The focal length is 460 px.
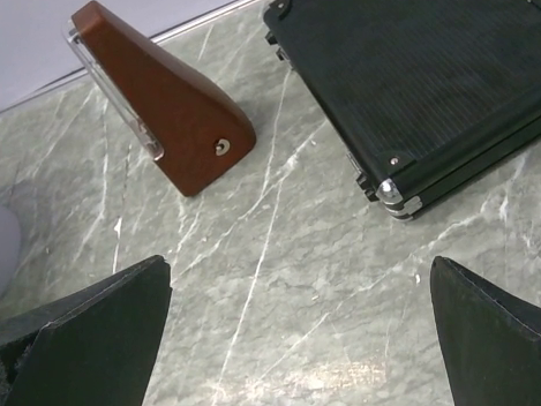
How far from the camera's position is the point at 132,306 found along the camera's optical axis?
0.123 meters

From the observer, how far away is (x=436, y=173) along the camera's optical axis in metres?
0.344

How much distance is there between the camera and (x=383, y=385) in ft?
1.135

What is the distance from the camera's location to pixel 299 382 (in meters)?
0.380

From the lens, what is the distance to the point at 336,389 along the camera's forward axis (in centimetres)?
36.2

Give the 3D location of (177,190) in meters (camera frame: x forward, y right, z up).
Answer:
(0.547, -0.109, 0.014)

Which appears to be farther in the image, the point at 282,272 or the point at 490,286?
the point at 282,272

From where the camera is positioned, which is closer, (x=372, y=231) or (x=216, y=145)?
(x=372, y=231)

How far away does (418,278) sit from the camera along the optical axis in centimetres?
36.8

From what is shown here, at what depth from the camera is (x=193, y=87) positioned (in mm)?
448

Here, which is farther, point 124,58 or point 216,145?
point 216,145

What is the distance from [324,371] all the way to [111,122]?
47.4cm

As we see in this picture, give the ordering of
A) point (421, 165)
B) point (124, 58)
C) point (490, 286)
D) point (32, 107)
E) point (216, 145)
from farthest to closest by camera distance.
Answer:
1. point (32, 107)
2. point (216, 145)
3. point (124, 58)
4. point (421, 165)
5. point (490, 286)

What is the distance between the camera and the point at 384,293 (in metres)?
0.376

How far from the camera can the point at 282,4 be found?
50.1cm

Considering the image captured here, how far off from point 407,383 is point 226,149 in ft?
0.972

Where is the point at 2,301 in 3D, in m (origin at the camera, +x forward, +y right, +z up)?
(0.610, -0.341, -0.127)

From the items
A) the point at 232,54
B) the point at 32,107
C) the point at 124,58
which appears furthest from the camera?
the point at 32,107

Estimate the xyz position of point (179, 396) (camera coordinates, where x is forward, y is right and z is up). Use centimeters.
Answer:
(42.9, -8.5, -18.1)

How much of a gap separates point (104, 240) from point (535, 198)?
0.473m

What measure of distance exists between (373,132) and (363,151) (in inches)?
0.74

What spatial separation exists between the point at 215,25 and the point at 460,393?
24.85 inches

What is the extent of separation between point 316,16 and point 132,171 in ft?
0.986
